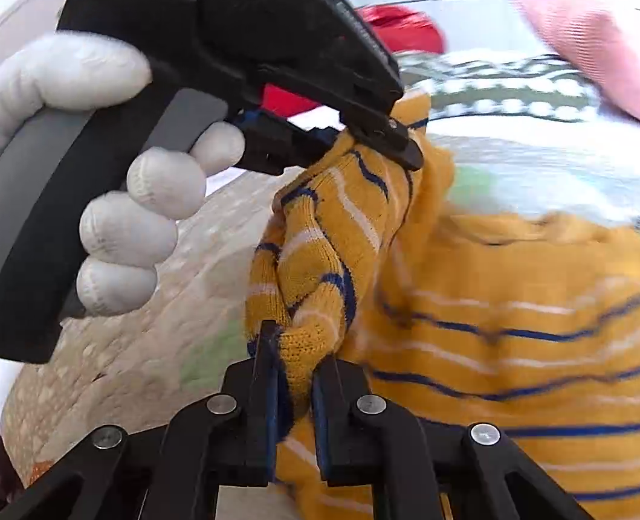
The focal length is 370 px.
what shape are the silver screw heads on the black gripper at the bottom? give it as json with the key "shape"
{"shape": "round"}
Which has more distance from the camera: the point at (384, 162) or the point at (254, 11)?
The point at (384, 162)
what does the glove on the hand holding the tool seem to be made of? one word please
fabric
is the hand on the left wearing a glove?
yes, it's wearing a white glove.
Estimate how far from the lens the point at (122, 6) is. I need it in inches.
Approx. 3.1 inches
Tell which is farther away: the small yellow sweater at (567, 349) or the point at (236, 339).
The point at (236, 339)
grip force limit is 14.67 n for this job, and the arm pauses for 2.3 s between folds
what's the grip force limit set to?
14.67 n
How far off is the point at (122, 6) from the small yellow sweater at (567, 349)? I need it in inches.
Approx. 8.7 inches
